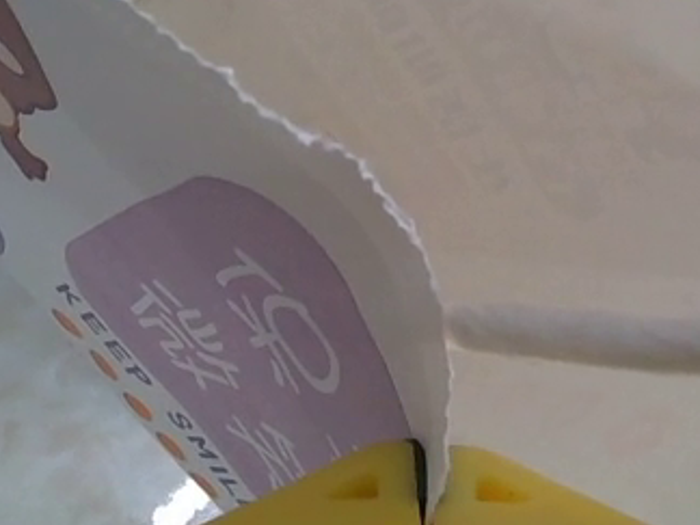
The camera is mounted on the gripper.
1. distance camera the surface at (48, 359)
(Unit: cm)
33.0cm, roughly.
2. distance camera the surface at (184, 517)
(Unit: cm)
35.4cm, roughly.
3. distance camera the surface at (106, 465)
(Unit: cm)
34.1cm, roughly.
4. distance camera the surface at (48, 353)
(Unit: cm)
33.0cm, roughly.
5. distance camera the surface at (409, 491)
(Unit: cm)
8.2cm, roughly.
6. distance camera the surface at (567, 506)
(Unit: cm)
7.8cm, roughly.
